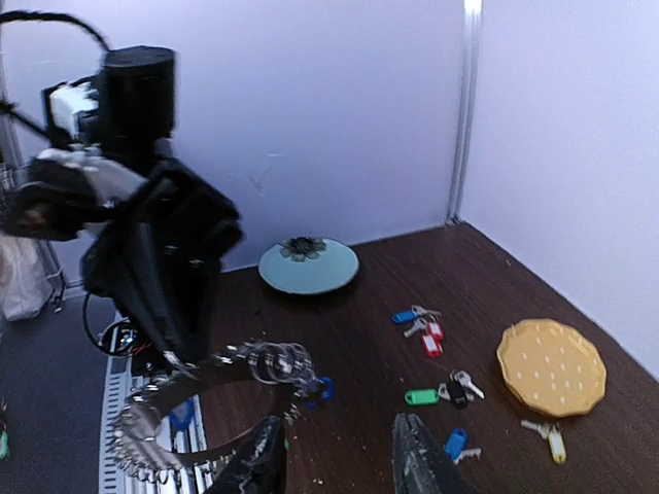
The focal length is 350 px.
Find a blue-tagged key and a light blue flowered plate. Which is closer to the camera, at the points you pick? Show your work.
Blue-tagged key: pixel (456, 443), depth ≈ 37.6 cm
Light blue flowered plate: pixel (331, 265), depth ≈ 71.0 cm
Compare the depths: 37.6 < 71.0
Closer: blue-tagged key
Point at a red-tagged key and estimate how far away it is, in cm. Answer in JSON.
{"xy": [434, 349], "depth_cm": 52.1}
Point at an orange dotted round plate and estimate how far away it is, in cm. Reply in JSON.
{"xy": [552, 367], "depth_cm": 45.7}
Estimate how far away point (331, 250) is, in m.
0.75
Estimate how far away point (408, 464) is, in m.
0.08
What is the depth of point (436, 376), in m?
0.48
